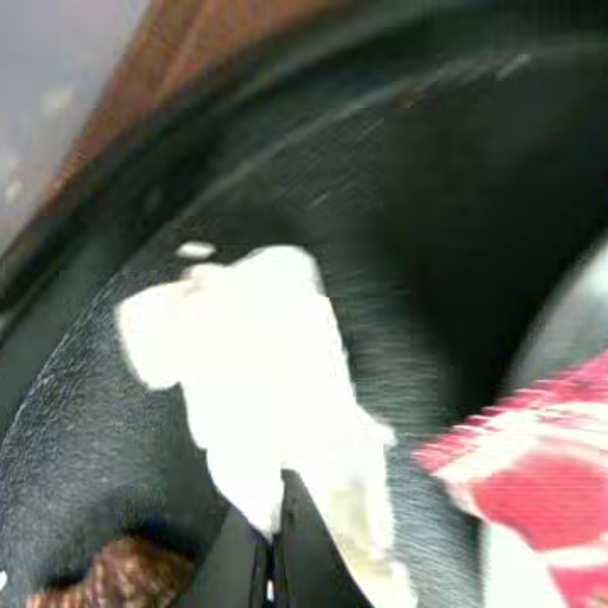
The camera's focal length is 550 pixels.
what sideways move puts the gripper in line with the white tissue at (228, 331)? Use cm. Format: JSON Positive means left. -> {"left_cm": 0.9}
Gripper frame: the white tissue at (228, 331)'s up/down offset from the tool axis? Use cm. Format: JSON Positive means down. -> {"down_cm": -1.5}
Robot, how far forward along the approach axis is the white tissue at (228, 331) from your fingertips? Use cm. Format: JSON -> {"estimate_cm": 3.2}
